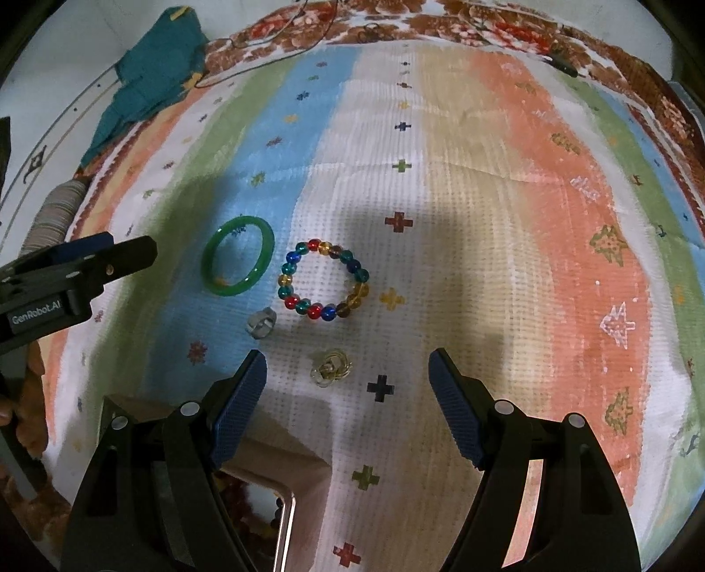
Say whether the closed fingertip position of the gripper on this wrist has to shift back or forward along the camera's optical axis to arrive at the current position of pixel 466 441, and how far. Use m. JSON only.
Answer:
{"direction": "back", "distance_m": 0.057}

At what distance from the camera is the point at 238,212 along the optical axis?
9.10 inches

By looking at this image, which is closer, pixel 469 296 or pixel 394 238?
pixel 469 296

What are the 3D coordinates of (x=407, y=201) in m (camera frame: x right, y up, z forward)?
(0.043, 0.066, 0.197)

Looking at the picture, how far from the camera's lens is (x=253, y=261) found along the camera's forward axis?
20.5cm

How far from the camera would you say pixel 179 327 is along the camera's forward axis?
0.194 metres

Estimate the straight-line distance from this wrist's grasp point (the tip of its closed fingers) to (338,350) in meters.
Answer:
0.037

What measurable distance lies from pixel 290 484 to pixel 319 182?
21.8 centimetres

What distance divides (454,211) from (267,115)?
11.02 inches

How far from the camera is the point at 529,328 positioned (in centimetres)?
14.7

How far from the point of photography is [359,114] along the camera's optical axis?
0.844 feet

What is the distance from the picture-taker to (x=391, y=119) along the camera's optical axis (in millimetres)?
244

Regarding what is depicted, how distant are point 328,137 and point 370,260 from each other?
15.4cm

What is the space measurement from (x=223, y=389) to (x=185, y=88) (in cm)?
77.3

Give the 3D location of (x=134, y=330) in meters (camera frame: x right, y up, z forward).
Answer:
(-0.210, -0.041, 0.197)

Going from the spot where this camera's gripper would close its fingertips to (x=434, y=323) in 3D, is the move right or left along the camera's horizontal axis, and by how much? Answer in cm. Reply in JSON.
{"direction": "right", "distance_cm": 5.0}

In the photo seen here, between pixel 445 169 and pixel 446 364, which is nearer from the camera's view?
pixel 446 364

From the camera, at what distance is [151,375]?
17.7cm

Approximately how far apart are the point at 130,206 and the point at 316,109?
29.7cm

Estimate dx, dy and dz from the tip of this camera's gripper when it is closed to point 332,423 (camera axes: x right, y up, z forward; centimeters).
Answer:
(-1.3, -4.5, 1.9)

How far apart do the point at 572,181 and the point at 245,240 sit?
0.309 meters

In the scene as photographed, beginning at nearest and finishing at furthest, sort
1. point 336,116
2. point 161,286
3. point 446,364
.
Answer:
point 446,364 < point 161,286 < point 336,116

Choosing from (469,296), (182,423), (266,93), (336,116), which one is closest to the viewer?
(182,423)

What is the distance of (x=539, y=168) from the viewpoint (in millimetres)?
190

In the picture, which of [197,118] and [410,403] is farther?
[197,118]

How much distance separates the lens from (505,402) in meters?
0.074

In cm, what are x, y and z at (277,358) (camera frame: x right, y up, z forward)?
(-4.9, -4.7, 17.1)
